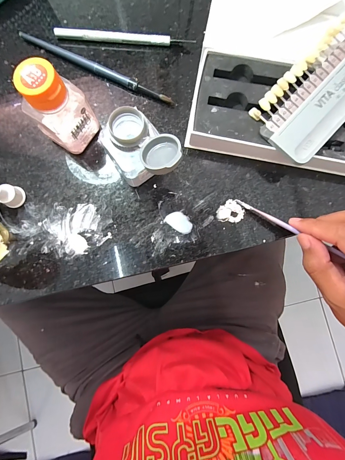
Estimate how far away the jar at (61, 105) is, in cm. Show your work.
Opposite edges: (15, 69), (92, 139)
True size across the line of sight ≈ 8.7 cm
Size in pixels = sqrt((92 - 15)^2 + (139 - 69)^2) = 104 px
Focal length ≈ 240 px
Distance from the camera = focal length * true size / size in pixels = 240 * 8.7 / 104 = 20.1 cm
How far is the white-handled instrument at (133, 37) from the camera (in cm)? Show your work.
Opposite edges: (53, 33), (195, 43)
True size across the line of sight ≈ 14.4 cm
Size in pixels = sqrt((195 - 53)^2 + (43 - 33)^2) = 142 px
Distance from the camera = focal length * true size / size in pixels = 240 * 14.4 / 142 = 24.3 cm
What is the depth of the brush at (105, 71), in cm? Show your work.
Opposite edges: (18, 34), (173, 104)
True size across the line of sight ≈ 16.9 cm
Size in pixels = sqrt((173 - 18)^2 + (104 - 34)^2) = 170 px
Distance from the camera = focal length * true size / size in pixels = 240 * 16.9 / 170 = 23.9 cm
